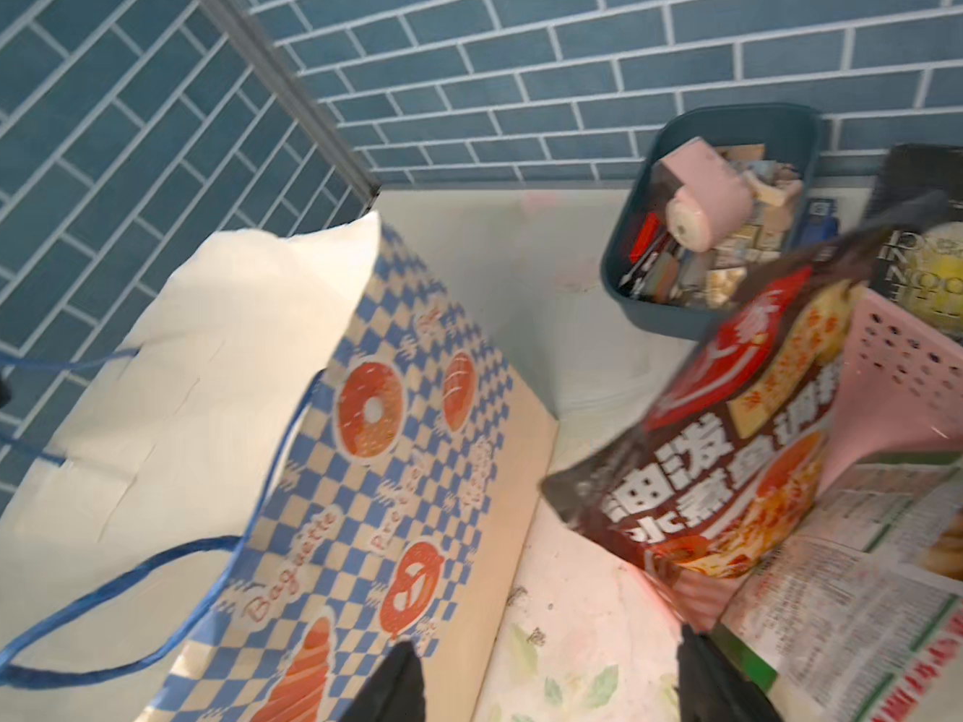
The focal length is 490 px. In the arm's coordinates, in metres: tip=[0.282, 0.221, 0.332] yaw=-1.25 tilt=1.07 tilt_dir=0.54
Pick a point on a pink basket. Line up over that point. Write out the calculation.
Pink basket: pixel (920, 397)
Spot straight below the gripper: (705, 696)
Error right in the picture ≈ 0.187 m
Error up in the picture ≈ 0.180 m
Picture right, in the arm's axes = (cos(yaw), sin(yaw)) = (cos(-1.25), sin(-1.25)) = (0.315, -0.949)
Picture up, in the arm's axes = (-sin(yaw), cos(yaw)) = (0.949, 0.315)
Move = error right · picture right + error up · picture up = 0.187 · (0.315, -0.949) + 0.180 · (0.949, 0.315) = (0.230, -0.121) m
Goal = tip + move = (0.282, 0.221) + (0.230, -0.121) = (0.512, 0.100) m
Length of the move = √(0.230² + (-0.121)²) = 0.260 m
Lined up before moving (within 0.02 m)? 0.260 ≥ 0.02, so no
